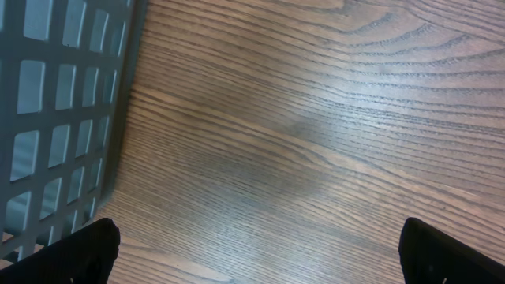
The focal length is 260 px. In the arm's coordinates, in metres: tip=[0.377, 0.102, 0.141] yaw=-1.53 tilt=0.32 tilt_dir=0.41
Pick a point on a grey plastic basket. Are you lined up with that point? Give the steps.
Grey plastic basket: at (65, 35)
Where the gripper would land: (272, 154)
Error right in the image ≈ -0.114 m
Error up in the image ≈ 0.085 m
Image right, in the arm's axes = (cos(yaw), sin(yaw)) = (cos(-1.53), sin(-1.53)) = (0.041, -0.999)
Image up, in the arm's axes = (-sin(yaw), cos(yaw)) = (0.999, 0.041)
Move = error right × image right + error up × image up = -0.114 × (0.041, -0.999) + 0.085 × (0.999, 0.041) = (0.080, 0.117) m
Target = tip + move = (0.377, 0.102) + (0.080, 0.117) = (0.457, 0.219) m
Length of the move = √(0.080² + 0.117²) = 0.142 m
Lined up (within 0.02 m)? 0.142 ≥ 0.02, so no
